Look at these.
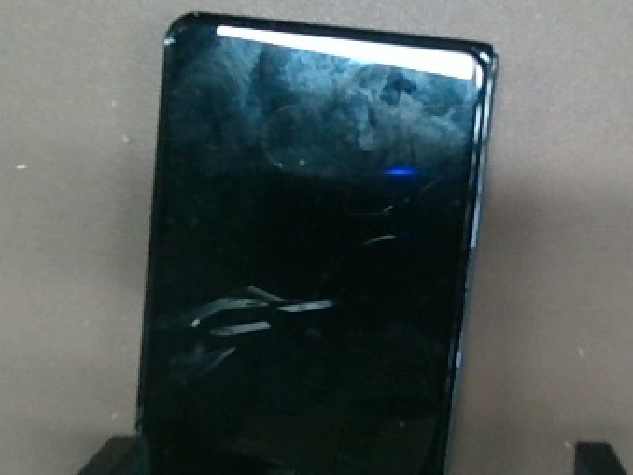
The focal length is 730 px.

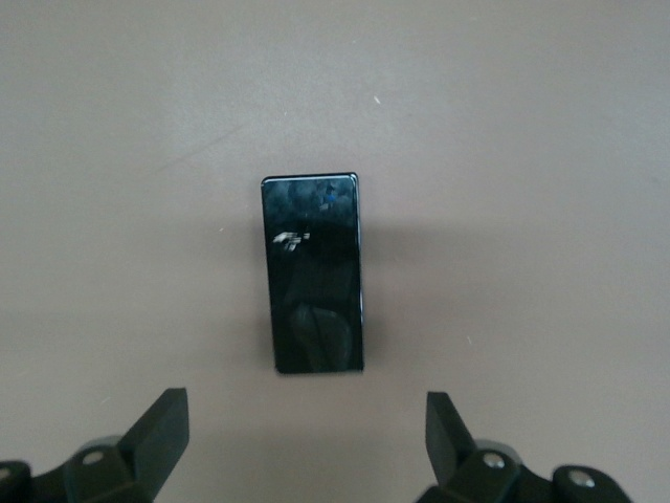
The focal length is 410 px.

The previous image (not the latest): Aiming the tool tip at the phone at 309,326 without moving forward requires 1 centimeter to the left and 3 centimeters up.
